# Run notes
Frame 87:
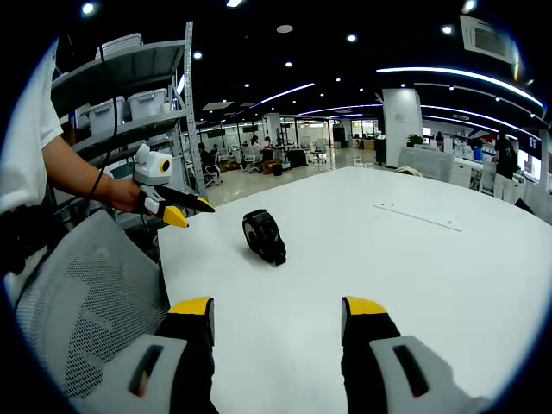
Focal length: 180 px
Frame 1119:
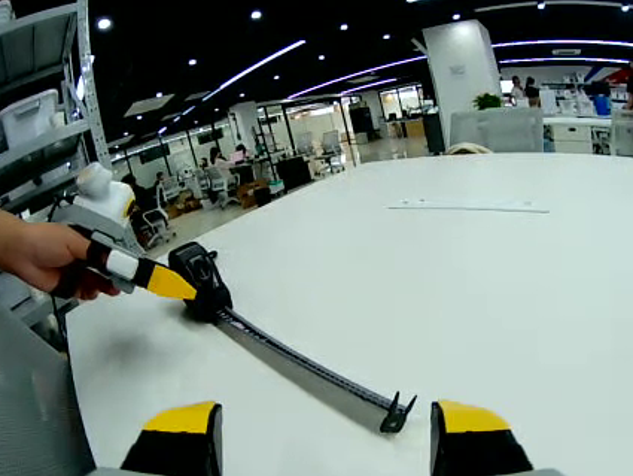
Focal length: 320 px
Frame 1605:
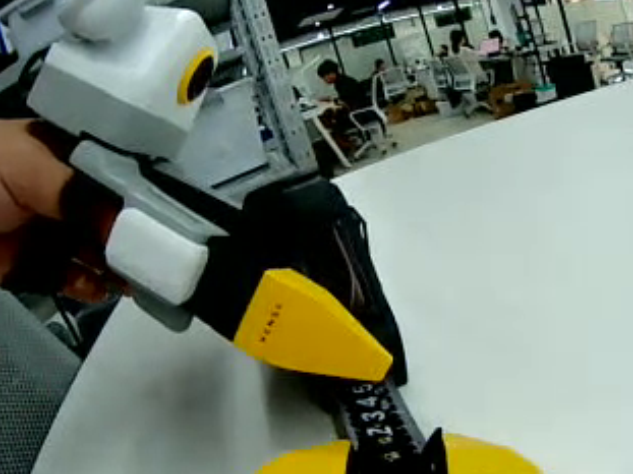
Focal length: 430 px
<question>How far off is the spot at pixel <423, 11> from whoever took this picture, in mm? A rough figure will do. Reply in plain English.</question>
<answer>I'd say 5023 mm.</answer>
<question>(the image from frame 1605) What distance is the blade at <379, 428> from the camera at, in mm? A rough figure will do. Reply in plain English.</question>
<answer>I'd estimate 128 mm.</answer>
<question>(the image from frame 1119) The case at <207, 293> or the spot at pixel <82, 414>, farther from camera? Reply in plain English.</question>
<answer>I'd go with the case at <207, 293>.</answer>
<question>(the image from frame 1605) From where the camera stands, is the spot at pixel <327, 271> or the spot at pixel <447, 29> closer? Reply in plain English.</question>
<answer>I'd say the spot at pixel <327, 271>.</answer>
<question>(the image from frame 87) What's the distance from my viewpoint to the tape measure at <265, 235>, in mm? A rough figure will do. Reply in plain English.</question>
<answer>I'd estimate 315 mm.</answer>
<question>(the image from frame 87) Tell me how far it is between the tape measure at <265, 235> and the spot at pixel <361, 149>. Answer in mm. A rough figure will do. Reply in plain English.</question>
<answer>roughly 5941 mm</answer>
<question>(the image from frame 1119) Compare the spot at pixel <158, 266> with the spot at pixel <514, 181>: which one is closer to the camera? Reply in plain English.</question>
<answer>The spot at pixel <158, 266> is closest.</answer>
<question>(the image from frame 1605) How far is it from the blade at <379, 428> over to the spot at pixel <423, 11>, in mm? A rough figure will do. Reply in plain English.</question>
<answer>5925 mm</answer>
